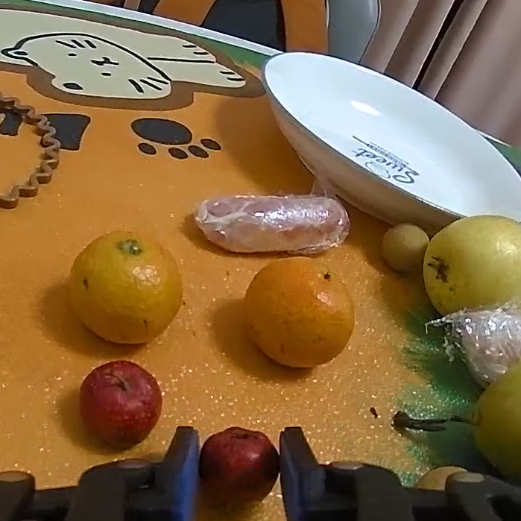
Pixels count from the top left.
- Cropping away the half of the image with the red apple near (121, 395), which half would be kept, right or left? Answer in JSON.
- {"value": "right"}
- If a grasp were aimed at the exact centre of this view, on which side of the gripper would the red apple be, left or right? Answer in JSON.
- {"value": "left"}
